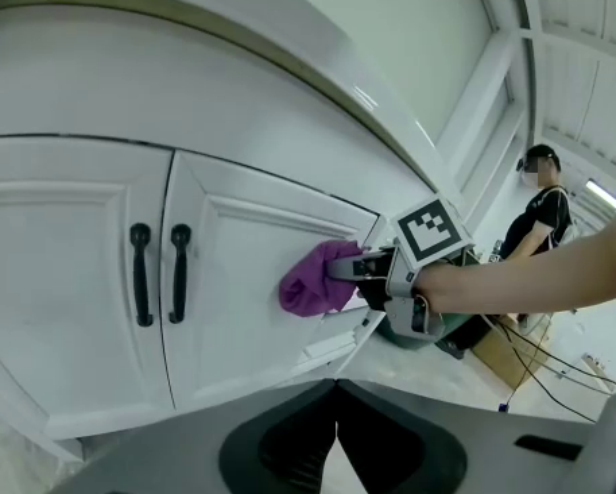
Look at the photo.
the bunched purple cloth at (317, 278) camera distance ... 27.8 centimeters.
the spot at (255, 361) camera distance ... 36.8 centimeters.
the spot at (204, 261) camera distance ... 21.4 centimeters.
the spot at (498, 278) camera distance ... 15.4 centimeters.
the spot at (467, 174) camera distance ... 191.8 centimeters.
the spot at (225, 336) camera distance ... 28.7 centimeters.
